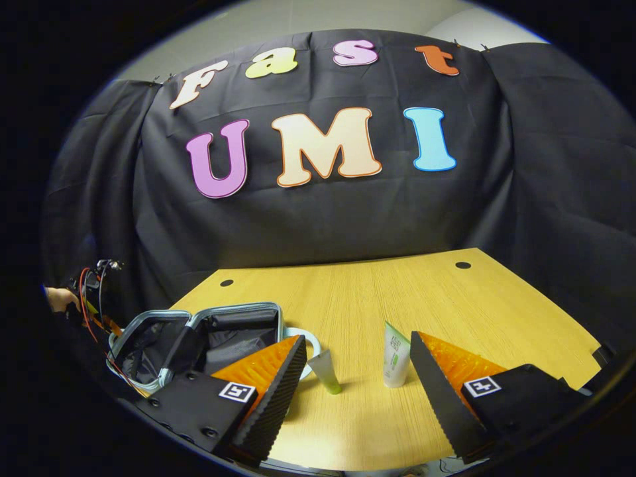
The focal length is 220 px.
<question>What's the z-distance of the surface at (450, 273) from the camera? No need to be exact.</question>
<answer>22 inches.</answer>
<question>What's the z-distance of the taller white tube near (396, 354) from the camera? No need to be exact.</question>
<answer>9 inches.</answer>
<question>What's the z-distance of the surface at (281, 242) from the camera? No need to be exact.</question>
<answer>31 inches.</answer>
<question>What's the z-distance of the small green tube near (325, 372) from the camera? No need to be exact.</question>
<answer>9 inches.</answer>
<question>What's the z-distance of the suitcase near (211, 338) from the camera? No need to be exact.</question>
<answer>16 inches.</answer>
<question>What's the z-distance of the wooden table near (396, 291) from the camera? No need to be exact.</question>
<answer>21 inches.</answer>
